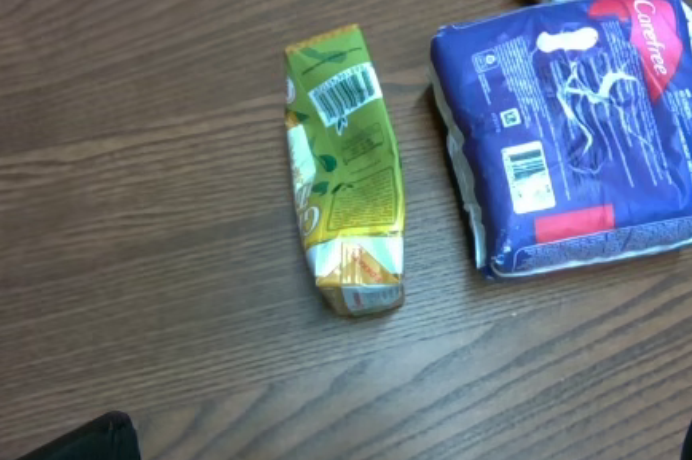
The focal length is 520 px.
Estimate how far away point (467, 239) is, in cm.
28.8
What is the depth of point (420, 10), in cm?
33.2
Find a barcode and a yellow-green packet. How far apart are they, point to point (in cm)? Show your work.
Barcode: at (351, 89), depth ≈ 24.4 cm
Yellow-green packet: at (343, 148), depth ≈ 25.4 cm
Offset in the image plane ≈ 2.6 cm
Depth offset = 25.4 - 24.4 = 1.0 cm
Distance = sqrt(offset in the image plane^2 + depth offset^2) = sqrt(2.6^2 + 1.0^2) = 2.8 cm
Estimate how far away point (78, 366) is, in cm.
25.8
